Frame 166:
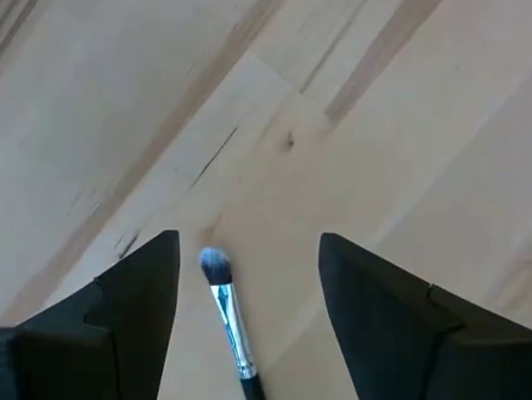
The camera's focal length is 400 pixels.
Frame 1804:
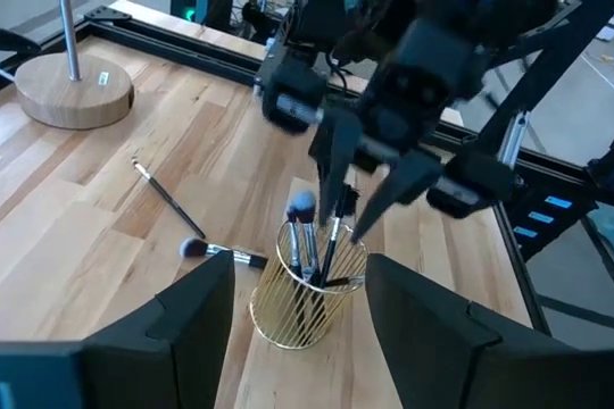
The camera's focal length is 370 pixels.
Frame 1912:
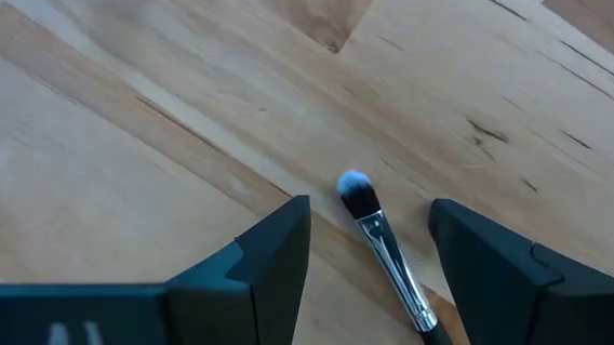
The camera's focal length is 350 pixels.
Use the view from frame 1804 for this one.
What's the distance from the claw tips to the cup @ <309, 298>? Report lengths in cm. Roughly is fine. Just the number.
19
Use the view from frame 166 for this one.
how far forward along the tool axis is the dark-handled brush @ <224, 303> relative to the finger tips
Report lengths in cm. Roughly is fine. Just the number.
3
